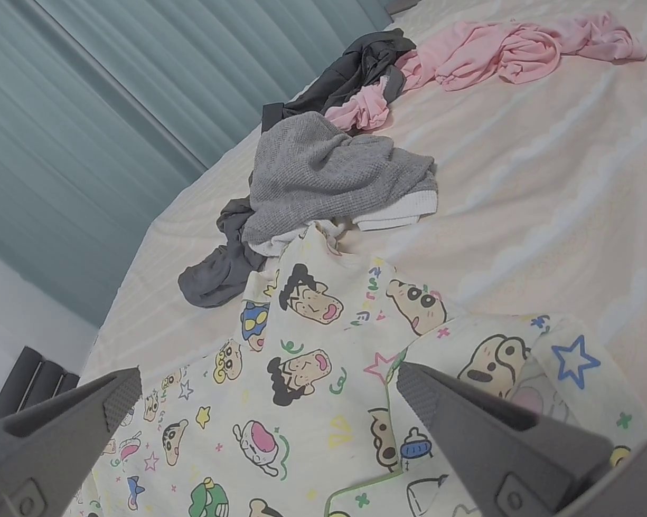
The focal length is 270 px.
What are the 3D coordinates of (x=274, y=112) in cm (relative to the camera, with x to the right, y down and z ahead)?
(-7.8, -25.5, 43.5)

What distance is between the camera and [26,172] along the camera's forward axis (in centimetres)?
95.1

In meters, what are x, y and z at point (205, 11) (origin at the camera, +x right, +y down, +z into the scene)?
(-0.485, -1.137, 0.876)

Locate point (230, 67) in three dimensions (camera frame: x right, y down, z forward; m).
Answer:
(-0.412, -0.917, 1.070)

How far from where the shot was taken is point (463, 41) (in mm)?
333

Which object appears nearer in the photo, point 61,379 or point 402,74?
point 402,74

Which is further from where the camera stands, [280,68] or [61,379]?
[61,379]

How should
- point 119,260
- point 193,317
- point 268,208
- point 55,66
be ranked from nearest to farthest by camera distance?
point 268,208 < point 193,317 < point 55,66 < point 119,260

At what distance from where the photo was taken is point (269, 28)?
1.018 m

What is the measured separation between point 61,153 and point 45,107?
27.9 cm

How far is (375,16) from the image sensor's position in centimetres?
114.2

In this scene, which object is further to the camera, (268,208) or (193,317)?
(193,317)

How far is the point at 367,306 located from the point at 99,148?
5.287ft

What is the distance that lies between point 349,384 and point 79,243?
1976 mm

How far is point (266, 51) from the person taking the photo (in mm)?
1079

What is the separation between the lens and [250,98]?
118.8 cm

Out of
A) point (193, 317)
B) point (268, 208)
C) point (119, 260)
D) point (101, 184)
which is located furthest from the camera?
point (119, 260)

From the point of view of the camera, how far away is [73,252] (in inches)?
53.23

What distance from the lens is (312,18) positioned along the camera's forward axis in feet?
3.432

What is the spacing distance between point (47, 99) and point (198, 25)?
91.5 cm

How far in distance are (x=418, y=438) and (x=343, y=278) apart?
127 millimetres

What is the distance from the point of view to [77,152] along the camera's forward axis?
103.6 cm

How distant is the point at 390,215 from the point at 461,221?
67 mm
